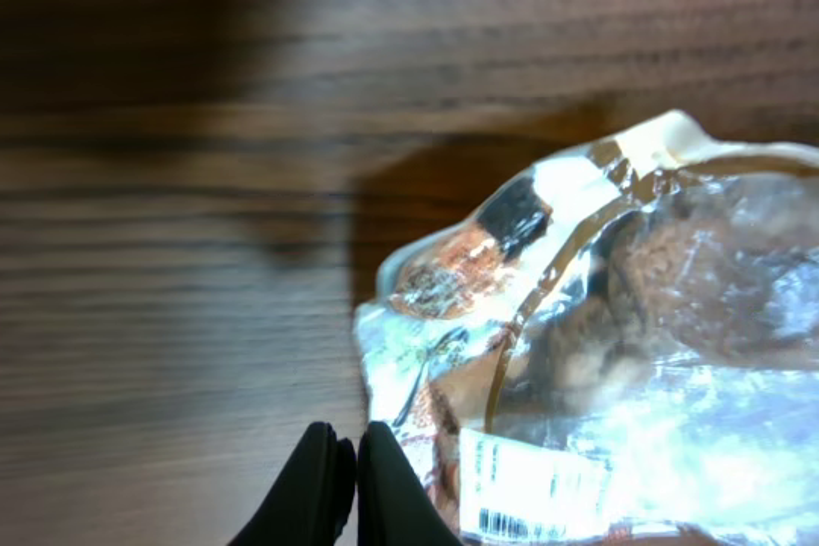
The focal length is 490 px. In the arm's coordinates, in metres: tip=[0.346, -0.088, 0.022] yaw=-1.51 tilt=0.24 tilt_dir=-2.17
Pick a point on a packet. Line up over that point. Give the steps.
Packet: at (589, 328)
Spot straight below the gripper: (308, 337)
Gap right in the picture ≈ 0.068 m
Gap up in the picture ≈ 0.002 m
Picture right, in the arm's axes = (cos(yaw), sin(yaw)) = (cos(-1.51), sin(-1.51)) = (0.061, -0.998)
Picture up, in the arm's axes = (-sin(yaw), cos(yaw)) = (0.998, 0.061)
Move = gap right * picture right + gap up * picture up = 0.068 * (0.061, -0.998) + 0.002 * (0.998, 0.061) = (0.006, -0.068) m
New position = tip + move = (0.346, -0.088) + (0.006, -0.068) = (0.352, -0.156) m
Distance to move = sqrt(0.006^2 + (-0.068)^2) = 0.068 m
Lined up to begin with (within 0.02 m)? 0.068 >= 0.02, so no
